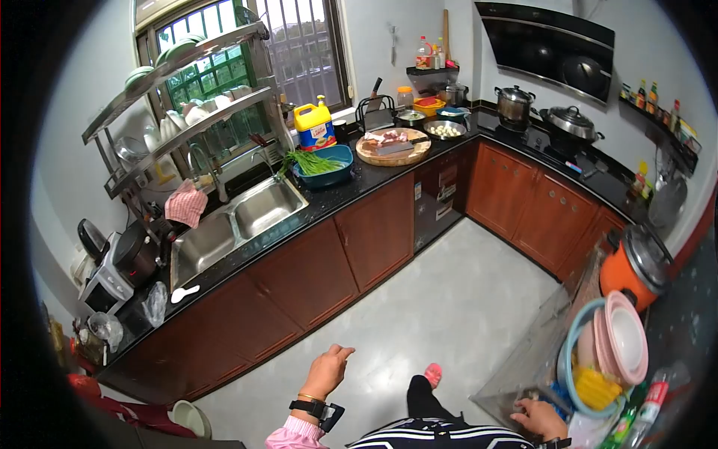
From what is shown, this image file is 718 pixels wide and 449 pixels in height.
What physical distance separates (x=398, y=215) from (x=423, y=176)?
0.24 m

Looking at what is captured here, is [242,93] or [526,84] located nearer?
[242,93]

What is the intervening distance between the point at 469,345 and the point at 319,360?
40.28 inches

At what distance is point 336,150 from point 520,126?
1.19m

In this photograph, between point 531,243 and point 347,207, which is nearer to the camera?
point 347,207

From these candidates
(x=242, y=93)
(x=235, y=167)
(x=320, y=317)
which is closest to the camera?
(x=242, y=93)

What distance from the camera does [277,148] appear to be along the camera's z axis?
1.11 meters

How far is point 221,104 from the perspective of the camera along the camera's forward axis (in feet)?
2.10

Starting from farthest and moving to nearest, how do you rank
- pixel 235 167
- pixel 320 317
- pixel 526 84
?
pixel 526 84 > pixel 320 317 > pixel 235 167

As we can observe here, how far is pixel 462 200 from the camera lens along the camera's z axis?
67.12 inches

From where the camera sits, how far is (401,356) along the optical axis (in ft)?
3.70

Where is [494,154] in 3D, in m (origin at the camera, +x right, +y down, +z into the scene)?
(0.711, -0.430, 1.297)

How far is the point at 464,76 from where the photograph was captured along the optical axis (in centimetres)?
151.5

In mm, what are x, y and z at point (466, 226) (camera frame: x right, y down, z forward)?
(668, 35, 1748)

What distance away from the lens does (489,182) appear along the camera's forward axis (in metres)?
1.43

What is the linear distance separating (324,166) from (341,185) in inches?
5.08

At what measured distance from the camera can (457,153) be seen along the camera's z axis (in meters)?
1.26

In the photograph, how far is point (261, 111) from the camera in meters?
1.01

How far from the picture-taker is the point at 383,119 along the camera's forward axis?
4.382 feet

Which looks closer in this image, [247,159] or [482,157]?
[247,159]

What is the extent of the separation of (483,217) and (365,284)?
1.00m

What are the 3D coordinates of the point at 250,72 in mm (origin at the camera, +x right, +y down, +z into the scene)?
(-695, -785, 876)

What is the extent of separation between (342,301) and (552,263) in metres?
1.37
